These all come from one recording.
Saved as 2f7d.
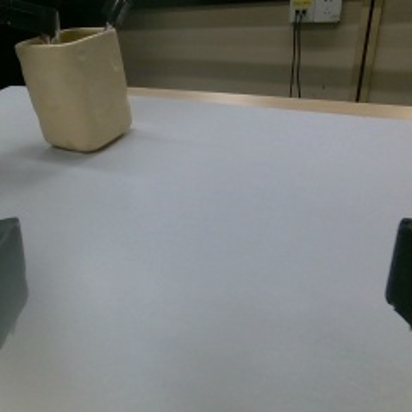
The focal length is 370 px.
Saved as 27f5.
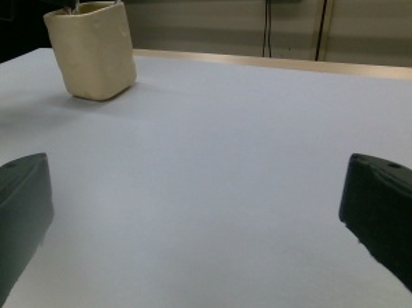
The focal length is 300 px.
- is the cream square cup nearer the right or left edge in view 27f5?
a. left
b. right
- a. left
